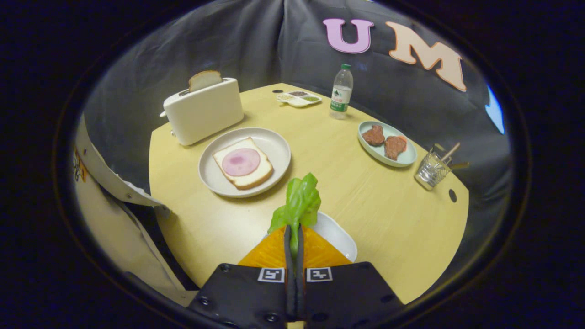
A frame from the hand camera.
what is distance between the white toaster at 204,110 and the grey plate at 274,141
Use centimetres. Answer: 22 cm.
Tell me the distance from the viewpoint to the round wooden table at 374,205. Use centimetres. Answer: 27 cm.
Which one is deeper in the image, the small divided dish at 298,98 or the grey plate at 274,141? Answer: The small divided dish.
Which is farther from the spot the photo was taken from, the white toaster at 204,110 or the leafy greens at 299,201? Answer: The white toaster.
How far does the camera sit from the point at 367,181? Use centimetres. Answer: 31 cm.
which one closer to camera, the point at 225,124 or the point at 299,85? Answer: The point at 225,124.
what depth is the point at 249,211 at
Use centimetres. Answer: 25 cm.
